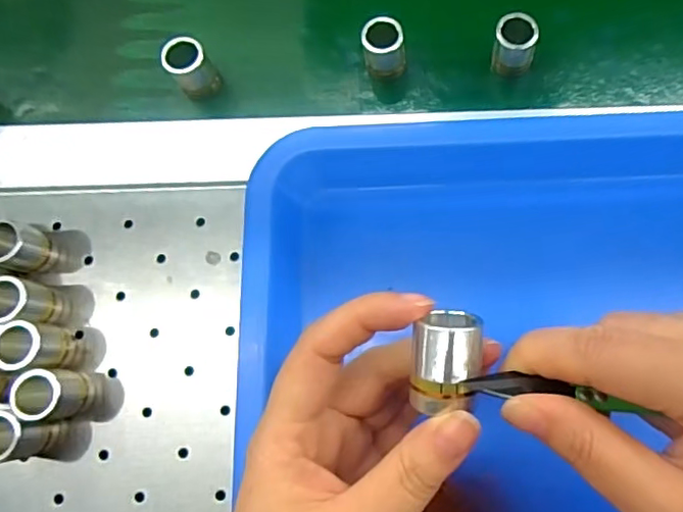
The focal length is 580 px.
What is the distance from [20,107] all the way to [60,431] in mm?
190

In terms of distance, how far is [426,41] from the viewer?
346mm

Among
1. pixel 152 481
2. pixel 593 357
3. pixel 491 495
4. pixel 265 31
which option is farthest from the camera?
pixel 265 31

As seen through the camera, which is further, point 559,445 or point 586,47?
point 586,47

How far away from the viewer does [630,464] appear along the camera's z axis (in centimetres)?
15.8

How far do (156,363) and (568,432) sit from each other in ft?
0.721

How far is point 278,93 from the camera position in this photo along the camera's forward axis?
1.141 ft

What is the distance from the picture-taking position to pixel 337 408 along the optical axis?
8.32 inches

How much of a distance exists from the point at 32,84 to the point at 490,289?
0.293 metres

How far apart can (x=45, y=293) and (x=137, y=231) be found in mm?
52

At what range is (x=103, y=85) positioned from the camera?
36.4 centimetres

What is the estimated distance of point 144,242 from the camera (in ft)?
1.092

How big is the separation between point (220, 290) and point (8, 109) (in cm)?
18.4

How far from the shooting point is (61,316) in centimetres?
33.1

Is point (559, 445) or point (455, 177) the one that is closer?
point (559, 445)

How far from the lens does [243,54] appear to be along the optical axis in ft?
1.177

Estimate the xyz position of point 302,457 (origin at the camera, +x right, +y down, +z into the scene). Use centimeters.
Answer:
(-1.1, 6.5, 19.5)

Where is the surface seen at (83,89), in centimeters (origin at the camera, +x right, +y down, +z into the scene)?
(-14.9, -9.9, 36.5)

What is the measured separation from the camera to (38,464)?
1.039ft

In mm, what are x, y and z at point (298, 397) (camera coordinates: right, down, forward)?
(-13, 46, 195)

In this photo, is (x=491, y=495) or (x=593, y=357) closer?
(x=593, y=357)

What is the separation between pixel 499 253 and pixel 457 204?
0.117 feet

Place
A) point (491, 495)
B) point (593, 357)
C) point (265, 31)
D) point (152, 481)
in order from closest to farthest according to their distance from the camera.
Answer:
point (593, 357), point (491, 495), point (152, 481), point (265, 31)
